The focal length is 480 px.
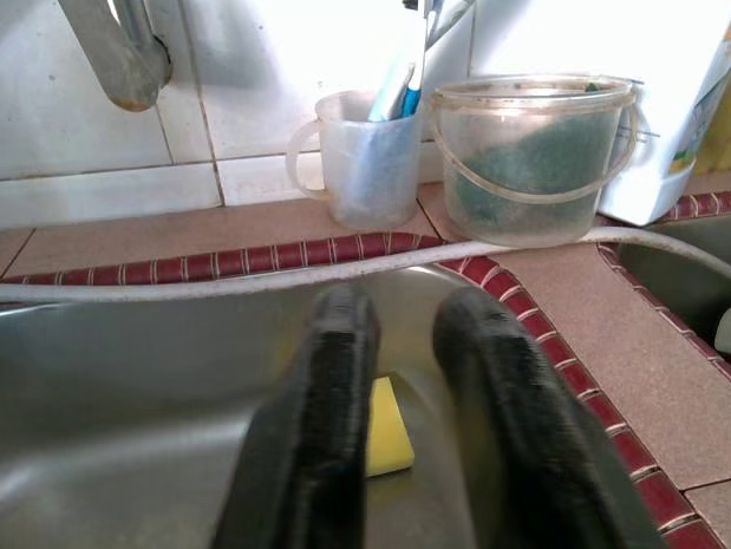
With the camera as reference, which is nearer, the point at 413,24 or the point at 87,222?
the point at 413,24

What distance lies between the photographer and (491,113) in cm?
25.8

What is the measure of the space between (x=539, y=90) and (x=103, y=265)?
1.030 feet

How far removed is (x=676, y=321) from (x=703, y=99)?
0.144 m

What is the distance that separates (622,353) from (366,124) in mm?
193

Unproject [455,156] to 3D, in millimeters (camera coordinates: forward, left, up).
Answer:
(282, -54, 71)

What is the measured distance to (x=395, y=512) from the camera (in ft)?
1.096

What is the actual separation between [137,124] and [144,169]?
0.032 meters

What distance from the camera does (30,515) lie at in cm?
33.1

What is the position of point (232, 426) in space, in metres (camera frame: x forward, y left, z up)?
(0.373, 0.105, -0.120)

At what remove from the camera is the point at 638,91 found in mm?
299

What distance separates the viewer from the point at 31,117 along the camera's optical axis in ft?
1.016

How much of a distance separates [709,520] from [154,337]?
0.308 m

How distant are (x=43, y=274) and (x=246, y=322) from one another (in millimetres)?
131

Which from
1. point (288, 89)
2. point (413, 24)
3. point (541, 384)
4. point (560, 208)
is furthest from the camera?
point (288, 89)

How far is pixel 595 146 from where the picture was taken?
0.273m

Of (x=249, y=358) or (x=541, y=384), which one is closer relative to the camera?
(x=541, y=384)

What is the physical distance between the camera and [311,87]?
335 mm

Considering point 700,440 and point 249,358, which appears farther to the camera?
point 249,358

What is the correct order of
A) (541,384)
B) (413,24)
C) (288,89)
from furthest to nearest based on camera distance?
(288,89) > (413,24) > (541,384)

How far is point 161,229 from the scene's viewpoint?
34.5 centimetres

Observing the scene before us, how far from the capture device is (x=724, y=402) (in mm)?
218

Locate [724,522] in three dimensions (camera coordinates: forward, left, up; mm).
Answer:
(175, -135, -93)
